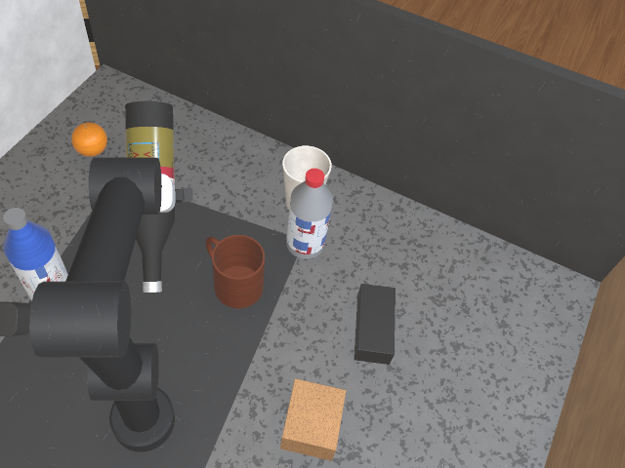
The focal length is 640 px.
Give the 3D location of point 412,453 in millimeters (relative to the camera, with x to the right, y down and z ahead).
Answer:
(149, 328, 966)

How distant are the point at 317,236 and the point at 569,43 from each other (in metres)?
1.930

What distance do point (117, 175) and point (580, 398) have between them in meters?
0.728

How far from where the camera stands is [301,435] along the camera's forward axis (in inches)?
35.78

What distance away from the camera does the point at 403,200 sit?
1241 mm

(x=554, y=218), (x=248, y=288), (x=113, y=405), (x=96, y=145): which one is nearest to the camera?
(x=113, y=405)

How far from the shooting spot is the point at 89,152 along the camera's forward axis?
1202mm

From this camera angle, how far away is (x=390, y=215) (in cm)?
121.6

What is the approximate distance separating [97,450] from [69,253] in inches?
14.09

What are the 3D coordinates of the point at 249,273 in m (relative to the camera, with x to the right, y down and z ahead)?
(-0.110, 0.069, 1.112)

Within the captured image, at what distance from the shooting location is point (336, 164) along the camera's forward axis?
127.0cm

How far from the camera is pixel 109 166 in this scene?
0.742m

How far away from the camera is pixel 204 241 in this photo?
1.146 meters

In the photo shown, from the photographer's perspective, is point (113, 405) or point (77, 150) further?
point (77, 150)

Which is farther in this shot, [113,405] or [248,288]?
[248,288]

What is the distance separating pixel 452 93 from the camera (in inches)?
40.04

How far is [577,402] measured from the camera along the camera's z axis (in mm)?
968

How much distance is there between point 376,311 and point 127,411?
0.423 m

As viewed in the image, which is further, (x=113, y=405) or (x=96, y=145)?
(x=96, y=145)

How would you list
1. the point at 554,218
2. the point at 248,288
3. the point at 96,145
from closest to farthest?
the point at 248,288 → the point at 554,218 → the point at 96,145

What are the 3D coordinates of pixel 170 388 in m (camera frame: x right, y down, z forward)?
(-0.221, 0.241, 0.985)

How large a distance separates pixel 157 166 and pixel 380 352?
46.4 cm

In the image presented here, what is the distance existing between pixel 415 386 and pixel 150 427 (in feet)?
1.357
